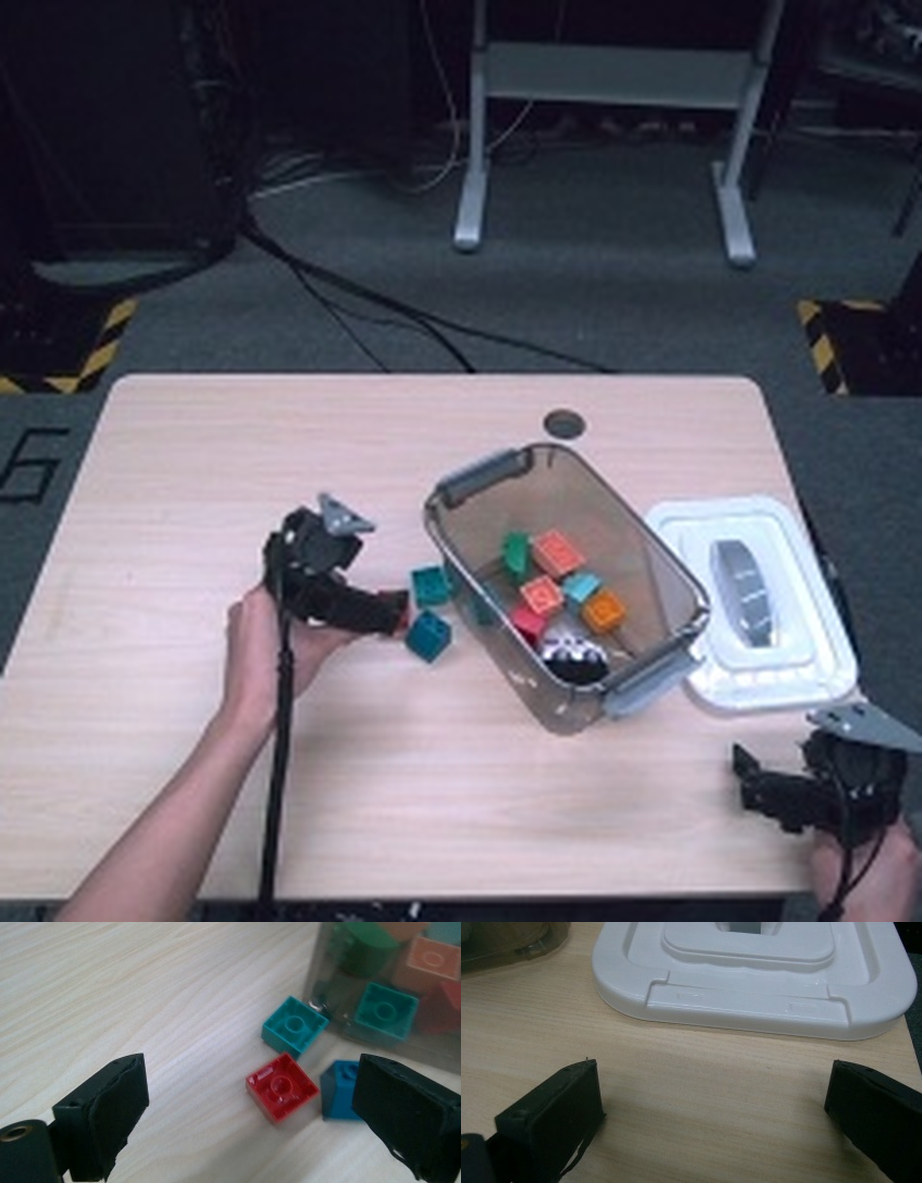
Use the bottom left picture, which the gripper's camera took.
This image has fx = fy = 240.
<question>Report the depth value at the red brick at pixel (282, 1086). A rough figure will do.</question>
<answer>Maybe 15 cm.</answer>
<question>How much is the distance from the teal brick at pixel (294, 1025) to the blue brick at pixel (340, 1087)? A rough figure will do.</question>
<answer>Just about 5 cm.</answer>
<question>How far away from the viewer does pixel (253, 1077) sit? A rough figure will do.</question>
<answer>It's 15 cm away.</answer>
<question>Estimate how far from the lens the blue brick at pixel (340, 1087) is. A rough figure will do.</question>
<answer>Estimated at 13 cm.</answer>
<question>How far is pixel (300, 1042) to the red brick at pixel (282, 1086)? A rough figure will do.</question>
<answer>Estimated: 3 cm.</answer>
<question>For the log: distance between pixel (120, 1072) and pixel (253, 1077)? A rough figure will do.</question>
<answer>About 8 cm apart.</answer>
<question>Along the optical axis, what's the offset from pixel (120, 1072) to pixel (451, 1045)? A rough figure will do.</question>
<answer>Something like 8 cm.</answer>
